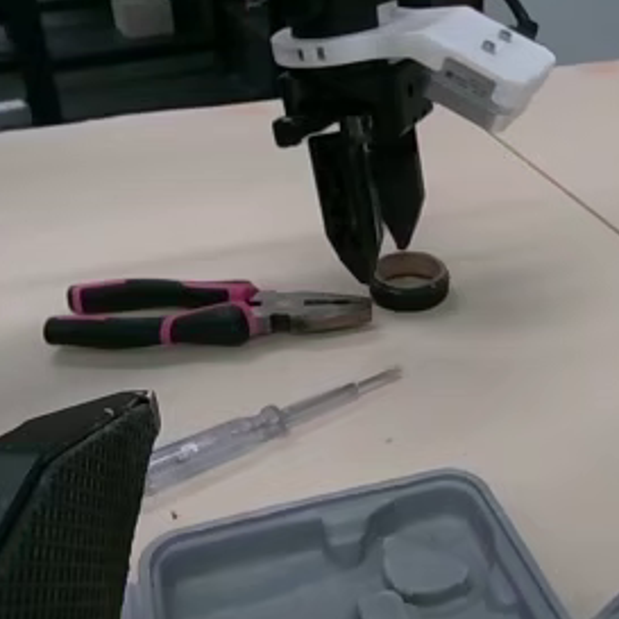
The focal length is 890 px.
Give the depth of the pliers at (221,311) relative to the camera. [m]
about 0.420 m
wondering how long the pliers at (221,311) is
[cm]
about 15.2 cm
